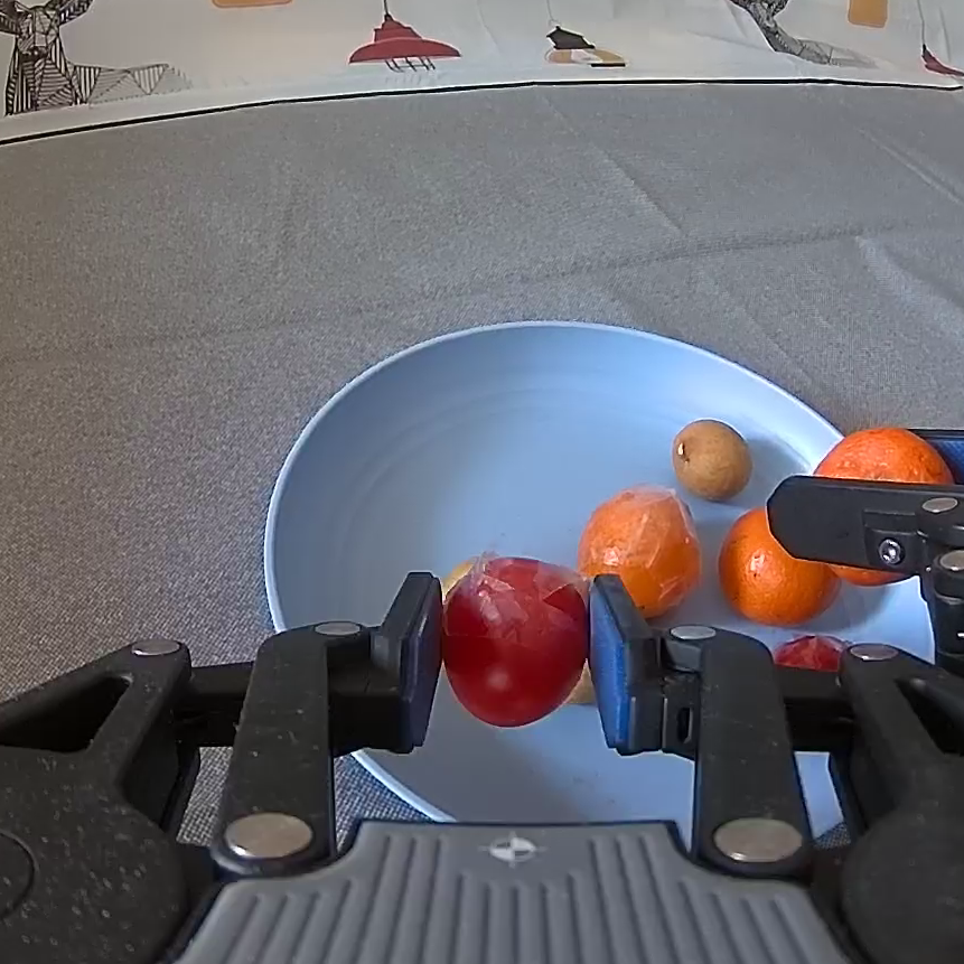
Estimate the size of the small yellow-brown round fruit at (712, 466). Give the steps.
Physical size ≈ 2.7 cm
Opposite edges: (712, 420), (712, 499)
Size in the image = 499 − 420 = 79 px
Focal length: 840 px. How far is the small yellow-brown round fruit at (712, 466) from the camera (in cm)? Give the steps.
Distance from the camera = focal length × physical size / size in the image = 840 × 2.7 / 79 = 28.7 cm
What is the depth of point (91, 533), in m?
0.235
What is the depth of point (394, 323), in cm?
33.6
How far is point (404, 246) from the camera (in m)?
0.377
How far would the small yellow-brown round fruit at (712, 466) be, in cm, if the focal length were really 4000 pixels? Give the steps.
Distance from the camera = focal length × physical size / size in the image = 4000 × 2.7 / 79 = 136.7 cm
